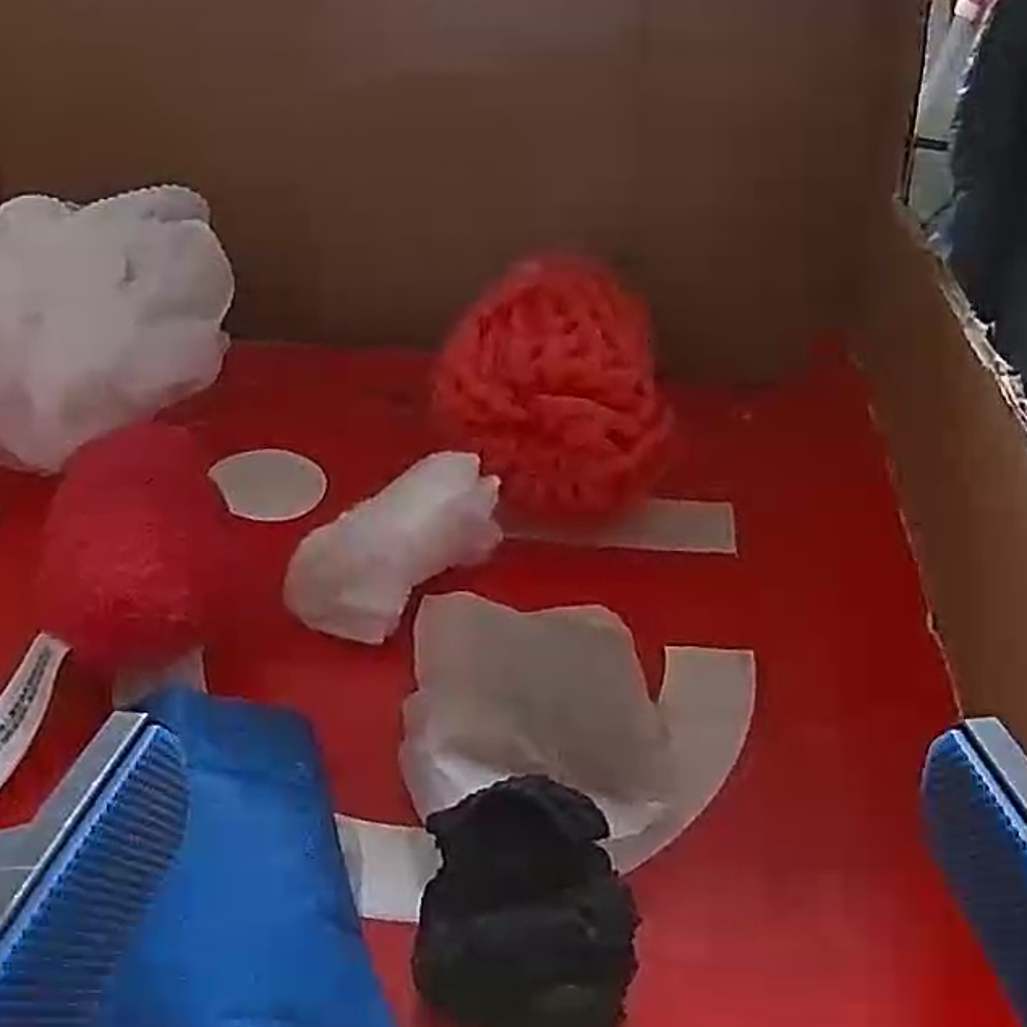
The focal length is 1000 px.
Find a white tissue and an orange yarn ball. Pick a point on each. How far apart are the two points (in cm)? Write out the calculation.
White tissue: pixel (536, 707), depth ≈ 18.5 cm
Orange yarn ball: pixel (559, 386), depth ≈ 23.5 cm
Gap in the image plane ≈ 6.4 cm
Depth gap = 23.5 - 18.5 = 5.0 cm
Distance = √(gap in the image plane² + depth gap²) = √(6.4² + 5.0²) = 8.1 cm
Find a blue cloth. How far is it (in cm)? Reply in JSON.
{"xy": [238, 904], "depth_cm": 13.9}
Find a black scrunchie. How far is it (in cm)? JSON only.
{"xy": [520, 919], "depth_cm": 13.2}
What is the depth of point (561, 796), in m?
0.145
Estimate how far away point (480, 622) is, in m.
0.206
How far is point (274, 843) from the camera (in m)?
0.151
